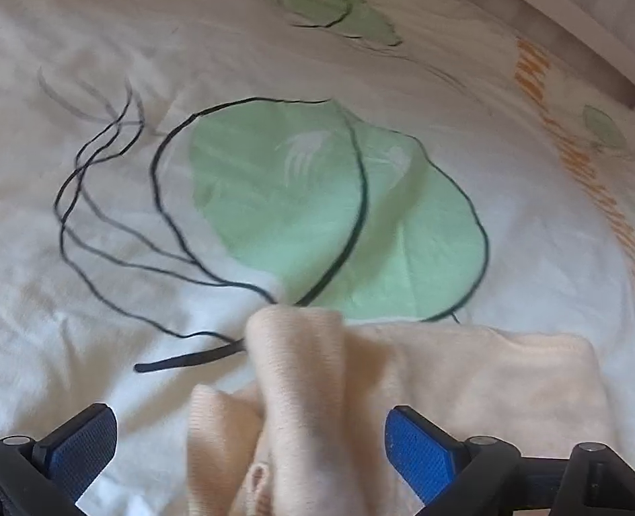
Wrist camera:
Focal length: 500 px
Is the camera more than 81 cm away from the spot at x=164, y=56?
=> nope
Let me know the depth of the spot at x=183, y=190.
=> about 27.7 cm
Which is more close to camera, the spot at x=179, y=386 or the spot at x=492, y=338?
=> the spot at x=179, y=386
please estimate depth for the spot at x=386, y=101
=> about 49.4 cm
Tell me how far into the scene the spot at x=136, y=86 sits, measured from the camera.
=> about 33.5 cm
How far into the scene is the spot at x=83, y=134, counting from the camera?
=> about 27.1 cm
